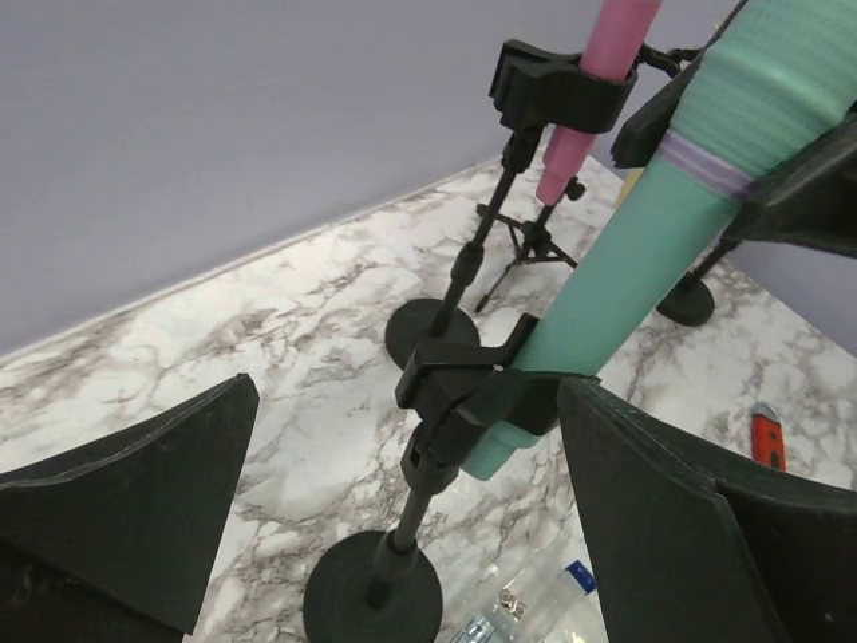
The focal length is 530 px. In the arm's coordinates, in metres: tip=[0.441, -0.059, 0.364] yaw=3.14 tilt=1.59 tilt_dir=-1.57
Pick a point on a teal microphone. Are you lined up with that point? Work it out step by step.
Teal microphone: at (771, 86)
Going straight down, the gripper lands at: (323, 636)
Error right in the picture ≈ 0.086 m
Error up in the picture ≈ 0.064 m
Picture right, in the arm's axes = (cos(yaw), sin(yaw)) = (cos(3.14), sin(3.14)) = (-1.000, 0.002)
Picture up, in the arm's axes = (-sin(yaw), cos(yaw)) = (-0.002, -1.000)
Move = error right * picture right + error up * picture up = 0.086 * (-1.000, 0.002) + 0.064 * (-0.002, -1.000) = (-0.086, -0.064) m
Goal = tip + move = (0.441, -0.059) + (-0.086, -0.064) = (0.355, -0.123) m
Length of the move = sqrt((-0.086)^2 + (-0.064)^2) = 0.107 m
Lined up (within 0.02 m)? 0.107 >= 0.02, so no
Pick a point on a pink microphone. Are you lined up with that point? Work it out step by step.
Pink microphone: at (623, 23)
Going straight down, the gripper lands at: (323, 636)
Error right in the picture ≈ 0.124 m
Error up in the picture ≈ 0.276 m
Picture right, in the arm's axes = (cos(yaw), sin(yaw)) = (cos(3.14), sin(3.14)) = (-1.000, 0.002)
Picture up, in the arm's axes = (-sin(yaw), cos(yaw)) = (-0.002, -1.000)
Move = error right * picture right + error up * picture up = 0.124 * (-1.000, 0.002) + 0.276 * (-0.002, -1.000) = (-0.125, -0.276) m
Goal = tip + move = (0.441, -0.059) + (-0.125, -0.276) = (0.316, -0.335) m
Length of the move = sqrt((-0.125)^2 + (-0.276)^2) = 0.303 m
Lined up (within 0.02 m)? 0.303 >= 0.02, so no
